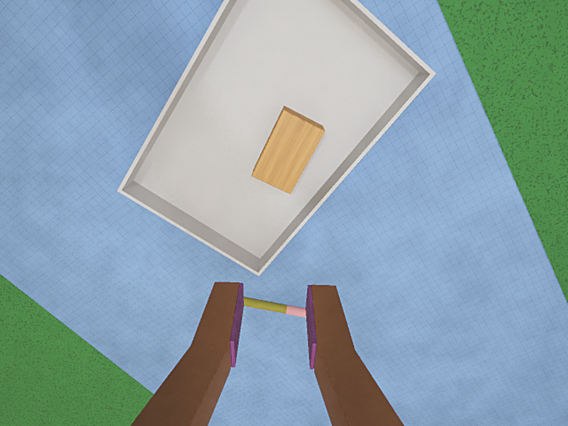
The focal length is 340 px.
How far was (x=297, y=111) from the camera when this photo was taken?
318 millimetres

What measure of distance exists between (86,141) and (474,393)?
597mm

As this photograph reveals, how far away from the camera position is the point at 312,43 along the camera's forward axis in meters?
0.29

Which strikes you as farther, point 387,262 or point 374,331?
point 374,331

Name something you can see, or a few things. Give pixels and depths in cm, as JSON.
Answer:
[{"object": "pen", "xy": [274, 307], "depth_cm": 41.5}, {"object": "tray", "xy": [243, 106], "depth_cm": 31.8}, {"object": "block", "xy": [287, 150], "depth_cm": 31.0}]

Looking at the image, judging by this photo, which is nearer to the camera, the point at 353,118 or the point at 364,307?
the point at 353,118

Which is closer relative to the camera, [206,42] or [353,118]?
[206,42]

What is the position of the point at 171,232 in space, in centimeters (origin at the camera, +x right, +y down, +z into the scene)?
(-12.6, 2.1, 38.2)

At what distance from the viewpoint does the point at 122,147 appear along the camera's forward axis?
34.0 cm

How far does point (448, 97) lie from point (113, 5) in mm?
304

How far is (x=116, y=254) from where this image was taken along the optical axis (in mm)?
396

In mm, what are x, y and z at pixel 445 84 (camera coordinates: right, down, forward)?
(147, -116, 309)

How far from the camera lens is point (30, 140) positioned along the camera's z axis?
1.111 feet

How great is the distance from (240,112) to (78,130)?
0.16m

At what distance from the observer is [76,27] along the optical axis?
0.964 feet

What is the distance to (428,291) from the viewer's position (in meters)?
0.41

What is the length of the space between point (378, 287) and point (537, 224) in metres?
1.06

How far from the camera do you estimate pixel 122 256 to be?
39.7cm
